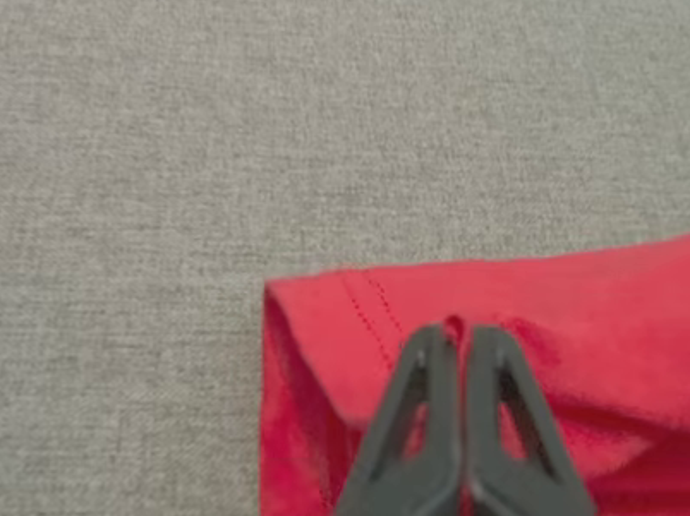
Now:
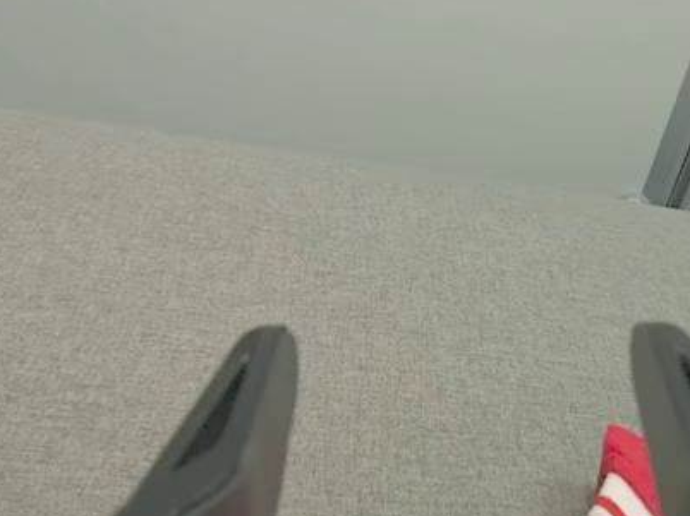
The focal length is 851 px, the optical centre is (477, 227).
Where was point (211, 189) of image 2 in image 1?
out of view
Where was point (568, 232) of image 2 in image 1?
out of view
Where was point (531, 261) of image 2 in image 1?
out of view
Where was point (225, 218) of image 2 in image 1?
out of view
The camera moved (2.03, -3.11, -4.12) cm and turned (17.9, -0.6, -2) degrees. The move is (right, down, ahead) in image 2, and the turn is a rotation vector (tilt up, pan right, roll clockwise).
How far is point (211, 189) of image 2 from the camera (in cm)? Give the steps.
Same point in image 1: out of view, so can't triangulate
Depth by eye ≈ 38.1 cm
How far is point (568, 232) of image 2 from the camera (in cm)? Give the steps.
Same point in image 1: out of view, so can't triangulate
Depth by eye ≈ 40.6 cm
